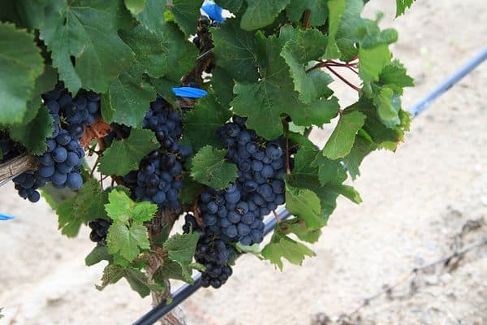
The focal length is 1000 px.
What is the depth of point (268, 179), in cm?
110.1
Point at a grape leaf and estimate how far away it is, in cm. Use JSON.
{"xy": [277, 95], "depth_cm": 101.9}
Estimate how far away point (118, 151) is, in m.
1.05
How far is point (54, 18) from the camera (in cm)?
86.4
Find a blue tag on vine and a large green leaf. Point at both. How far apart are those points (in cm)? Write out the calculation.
Blue tag on vine: at (189, 92), depth ≈ 108.9 cm
Large green leaf: at (127, 152), depth ≈ 105.4 cm
Offset across the image ≈ 9.1 cm
Depth offset = 108.9 - 105.4 = 3.5 cm
Total distance = √(offset across the image² + depth offset²) = √(9.1² + 3.5²) = 9.7 cm
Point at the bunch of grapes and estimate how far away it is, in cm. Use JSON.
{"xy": [248, 186], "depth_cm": 109.1}
